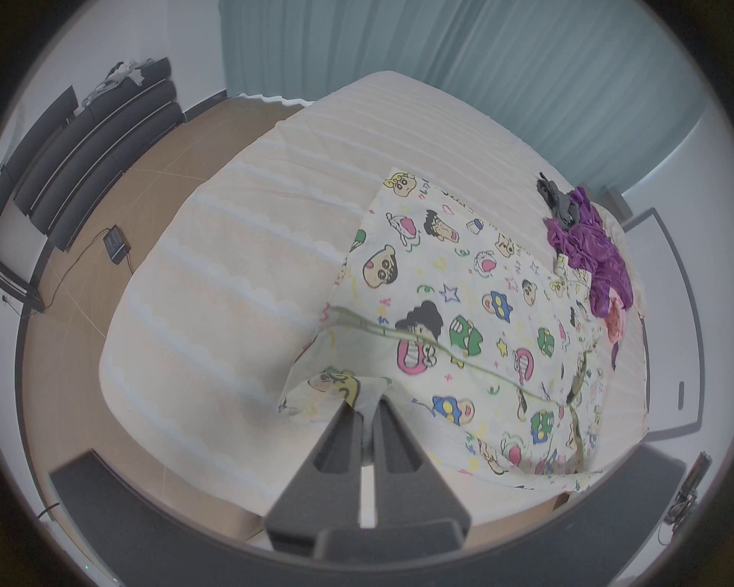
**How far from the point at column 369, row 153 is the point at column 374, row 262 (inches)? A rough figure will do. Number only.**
9

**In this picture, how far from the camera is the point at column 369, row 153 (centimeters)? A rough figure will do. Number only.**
31

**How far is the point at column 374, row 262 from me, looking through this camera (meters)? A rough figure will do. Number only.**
0.22

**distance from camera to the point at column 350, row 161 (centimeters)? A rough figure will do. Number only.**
29

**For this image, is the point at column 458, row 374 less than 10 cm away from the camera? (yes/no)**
No

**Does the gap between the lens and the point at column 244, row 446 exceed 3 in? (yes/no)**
Yes

